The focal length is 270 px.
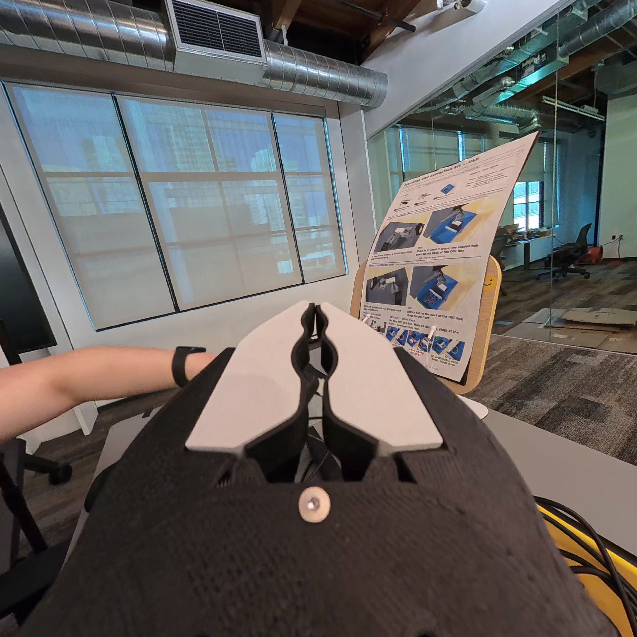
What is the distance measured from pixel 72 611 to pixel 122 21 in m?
2.96

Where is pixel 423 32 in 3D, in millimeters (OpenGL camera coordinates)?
(972, 2638, -2467)

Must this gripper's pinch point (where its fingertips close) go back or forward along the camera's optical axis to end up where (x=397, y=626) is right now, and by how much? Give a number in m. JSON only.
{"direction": "back", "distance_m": 0.108}

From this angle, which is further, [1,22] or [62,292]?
[62,292]

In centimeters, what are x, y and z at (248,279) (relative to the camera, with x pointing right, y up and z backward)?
(-83.1, 46.2, -319.5)

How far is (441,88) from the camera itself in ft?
8.21

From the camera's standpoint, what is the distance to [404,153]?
4203 mm

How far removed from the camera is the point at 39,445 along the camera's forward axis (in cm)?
213.8

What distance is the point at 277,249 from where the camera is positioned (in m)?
3.34

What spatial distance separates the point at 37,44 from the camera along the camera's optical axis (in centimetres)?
170.3

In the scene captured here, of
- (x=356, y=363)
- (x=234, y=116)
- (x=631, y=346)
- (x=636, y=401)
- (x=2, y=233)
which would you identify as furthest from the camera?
(x=234, y=116)

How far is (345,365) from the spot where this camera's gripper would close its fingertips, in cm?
6.2

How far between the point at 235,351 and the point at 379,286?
0.54 meters

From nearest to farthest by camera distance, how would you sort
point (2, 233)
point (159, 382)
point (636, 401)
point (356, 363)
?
point (356, 363) → point (159, 382) → point (2, 233) → point (636, 401)

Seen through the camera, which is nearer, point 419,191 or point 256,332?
point 256,332

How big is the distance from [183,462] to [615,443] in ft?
6.40

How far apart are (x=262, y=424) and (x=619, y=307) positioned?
4.36 m

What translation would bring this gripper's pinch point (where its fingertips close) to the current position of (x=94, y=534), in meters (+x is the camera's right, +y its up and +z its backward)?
(-0.040, -0.047, 0.096)

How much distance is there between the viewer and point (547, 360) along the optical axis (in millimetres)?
2071

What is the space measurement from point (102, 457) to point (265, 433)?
31.81 inches

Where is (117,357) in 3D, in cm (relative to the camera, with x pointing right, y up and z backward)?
(-31.3, -6.0, -41.6)

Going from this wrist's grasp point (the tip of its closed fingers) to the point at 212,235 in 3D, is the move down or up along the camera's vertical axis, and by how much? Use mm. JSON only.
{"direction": "up", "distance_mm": 911}

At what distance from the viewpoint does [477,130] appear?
4.94m

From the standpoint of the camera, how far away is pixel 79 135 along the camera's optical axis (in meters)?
2.32

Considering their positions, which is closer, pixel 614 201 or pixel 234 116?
pixel 234 116

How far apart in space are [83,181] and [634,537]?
3528 mm

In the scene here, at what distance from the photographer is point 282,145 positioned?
3227mm
